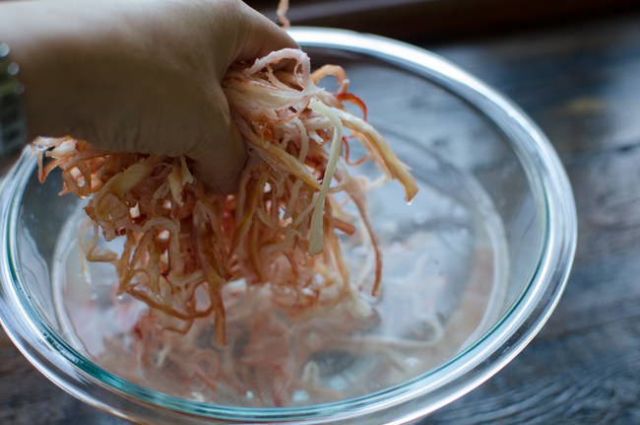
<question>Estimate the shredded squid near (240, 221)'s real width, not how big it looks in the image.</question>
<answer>0.130 m</answer>
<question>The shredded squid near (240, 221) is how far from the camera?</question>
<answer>0.366 m</answer>
